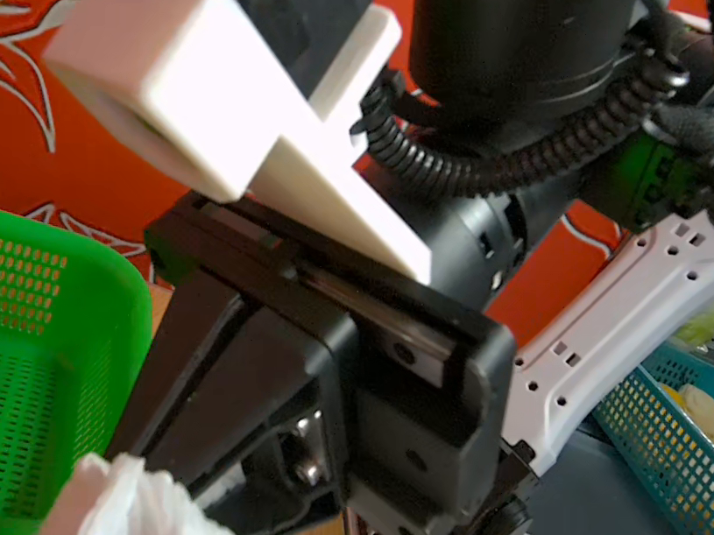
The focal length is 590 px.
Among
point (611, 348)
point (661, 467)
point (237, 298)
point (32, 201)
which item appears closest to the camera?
point (237, 298)

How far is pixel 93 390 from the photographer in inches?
16.25

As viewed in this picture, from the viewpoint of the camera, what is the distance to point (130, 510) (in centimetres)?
8.8

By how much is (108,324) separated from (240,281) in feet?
1.083

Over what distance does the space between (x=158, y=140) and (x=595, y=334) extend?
399mm

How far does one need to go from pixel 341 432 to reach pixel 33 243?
37.1 centimetres

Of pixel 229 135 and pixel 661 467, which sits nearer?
pixel 229 135

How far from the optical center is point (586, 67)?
6.34 inches

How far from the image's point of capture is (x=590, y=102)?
0.546 ft

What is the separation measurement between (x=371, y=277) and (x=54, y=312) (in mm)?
392

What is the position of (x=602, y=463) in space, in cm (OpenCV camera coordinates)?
(28.5, 22.3, 79.6)

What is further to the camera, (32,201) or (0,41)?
(32,201)

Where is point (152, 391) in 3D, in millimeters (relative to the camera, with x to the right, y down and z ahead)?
(-53, 30, 144)

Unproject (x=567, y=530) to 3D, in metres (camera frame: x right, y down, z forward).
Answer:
(0.200, 0.245, 0.646)

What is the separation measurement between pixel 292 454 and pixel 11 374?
0.374 m

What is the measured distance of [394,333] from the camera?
149 mm

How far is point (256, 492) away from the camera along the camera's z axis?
156 mm

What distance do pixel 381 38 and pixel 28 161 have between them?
62.6 cm

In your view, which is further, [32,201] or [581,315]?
[32,201]

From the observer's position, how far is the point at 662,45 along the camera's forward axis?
0.516 feet

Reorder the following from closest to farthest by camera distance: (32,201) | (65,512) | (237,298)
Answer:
1. (65,512)
2. (237,298)
3. (32,201)

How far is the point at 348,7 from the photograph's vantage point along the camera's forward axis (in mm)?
113

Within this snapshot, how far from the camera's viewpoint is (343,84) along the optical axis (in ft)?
0.377
